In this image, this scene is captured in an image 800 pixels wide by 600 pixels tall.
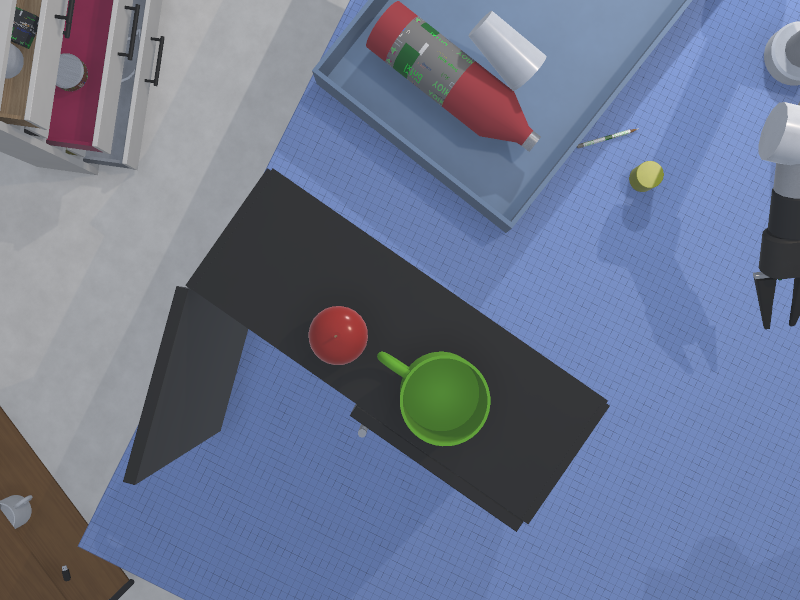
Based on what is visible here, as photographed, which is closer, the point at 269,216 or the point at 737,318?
the point at 269,216

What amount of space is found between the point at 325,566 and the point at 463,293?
50.2 cm

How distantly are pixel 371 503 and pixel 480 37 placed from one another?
0.759m

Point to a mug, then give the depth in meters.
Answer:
(441, 397), 0.911 meters

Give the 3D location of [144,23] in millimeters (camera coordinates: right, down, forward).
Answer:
(-667, -722, 2145)

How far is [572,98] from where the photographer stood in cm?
136.1

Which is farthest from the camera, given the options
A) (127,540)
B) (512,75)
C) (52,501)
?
(52,501)

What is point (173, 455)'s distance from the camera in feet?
3.481

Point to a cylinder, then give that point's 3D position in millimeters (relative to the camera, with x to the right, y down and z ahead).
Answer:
(646,176), at (395, -198, 1317)

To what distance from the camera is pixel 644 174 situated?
4.321ft

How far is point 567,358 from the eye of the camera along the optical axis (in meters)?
1.355

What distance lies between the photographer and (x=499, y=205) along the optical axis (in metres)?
1.357

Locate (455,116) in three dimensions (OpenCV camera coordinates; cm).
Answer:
(8.9, -29.4, 131.7)

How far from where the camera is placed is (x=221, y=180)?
7.370ft

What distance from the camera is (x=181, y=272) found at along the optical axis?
2241 mm

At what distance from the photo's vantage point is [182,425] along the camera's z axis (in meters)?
1.067

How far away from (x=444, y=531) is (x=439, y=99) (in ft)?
2.296

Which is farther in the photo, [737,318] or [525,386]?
[737,318]

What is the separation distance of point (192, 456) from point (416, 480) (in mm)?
371
